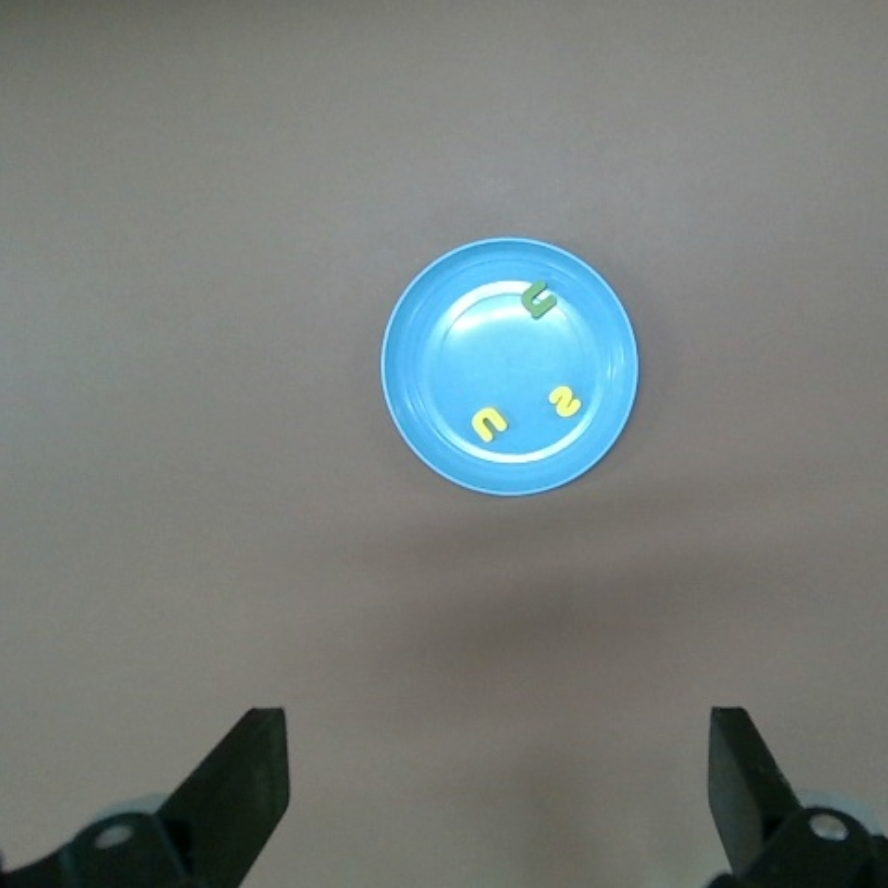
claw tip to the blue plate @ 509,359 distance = 0.426 meters
